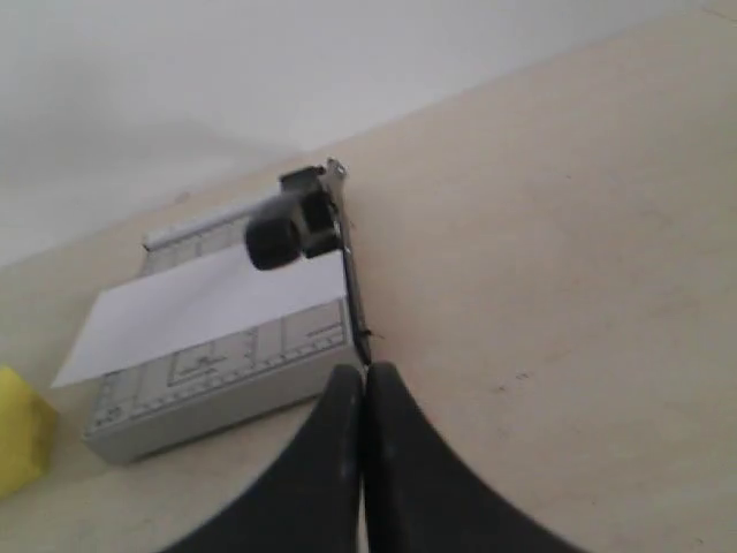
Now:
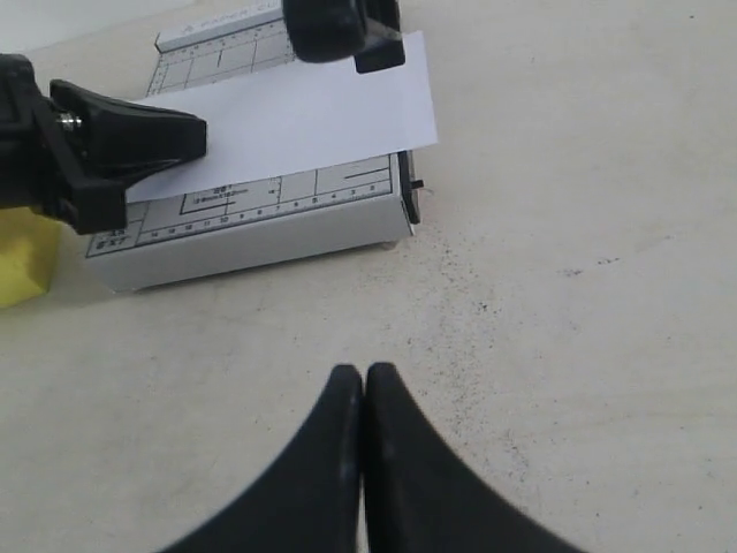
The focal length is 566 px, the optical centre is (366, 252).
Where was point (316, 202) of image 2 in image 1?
[284, 359]
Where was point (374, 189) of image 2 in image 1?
[331, 342]
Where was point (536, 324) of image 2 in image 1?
[474, 439]
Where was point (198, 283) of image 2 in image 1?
[185, 446]
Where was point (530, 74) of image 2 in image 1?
[450, 234]
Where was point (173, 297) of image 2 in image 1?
[163, 463]
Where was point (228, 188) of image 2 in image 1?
[209, 358]
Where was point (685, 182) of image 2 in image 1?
[577, 307]
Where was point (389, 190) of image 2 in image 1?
[344, 341]
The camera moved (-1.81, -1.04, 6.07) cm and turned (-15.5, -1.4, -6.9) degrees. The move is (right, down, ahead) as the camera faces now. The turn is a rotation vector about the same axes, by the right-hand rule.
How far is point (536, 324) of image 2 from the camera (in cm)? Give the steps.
Match in image 1: (474, 439)
Lens distortion: small
Corrected for the turn = (474, 439) rotated by (15.5, 1.4, 6.9) degrees = (469, 292)
Shift in x = 469 - 536 = -67 px
Pixels from centre = 469 - 366 = 103 px
Depth = (focal length * move right - pixels from centre * move ahead) / shift = (566 * (-1.81) - 103 * 6.07) / (-67) = (-1024.46 - 625.21) / (-67) = -1649.67 / (-67) = 24.6 cm
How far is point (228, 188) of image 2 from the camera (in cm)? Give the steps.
Match in image 1: (209, 358)
Lens distortion: small
Corrected for the turn = (209, 358) rotated by (15.5, 1.4, 6.9) degrees = (223, 185)
Shift in x = 223 - 228 = -5 px, too small to triangulate
Depth by eye ≈ 31.1 cm
